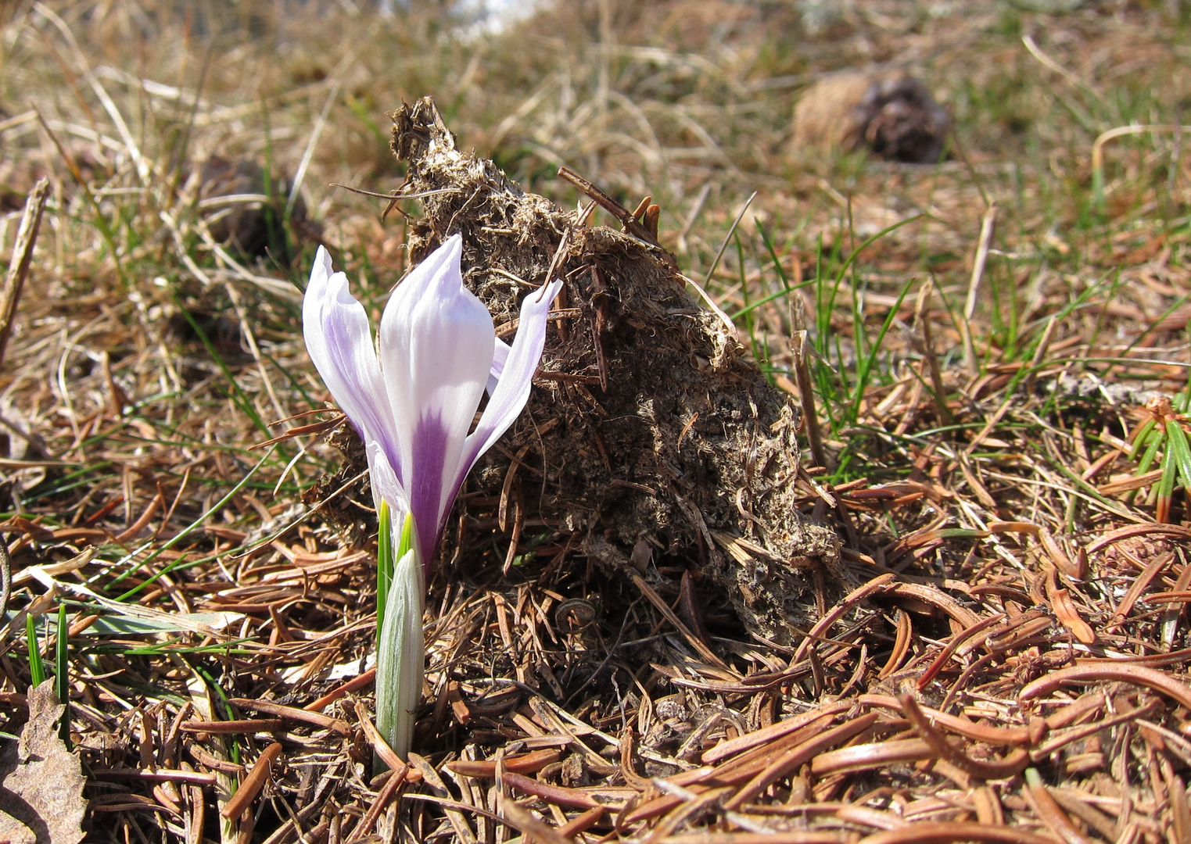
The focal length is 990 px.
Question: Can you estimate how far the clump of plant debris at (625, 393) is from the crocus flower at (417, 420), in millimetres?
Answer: 40mm.

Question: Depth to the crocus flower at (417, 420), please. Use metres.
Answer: 0.136m.

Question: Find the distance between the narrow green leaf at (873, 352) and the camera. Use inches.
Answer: 7.6in.

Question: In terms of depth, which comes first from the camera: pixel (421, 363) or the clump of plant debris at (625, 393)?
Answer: Pixel (421, 363).

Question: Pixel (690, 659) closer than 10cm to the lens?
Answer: No.

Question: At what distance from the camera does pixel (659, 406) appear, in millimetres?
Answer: 162mm.

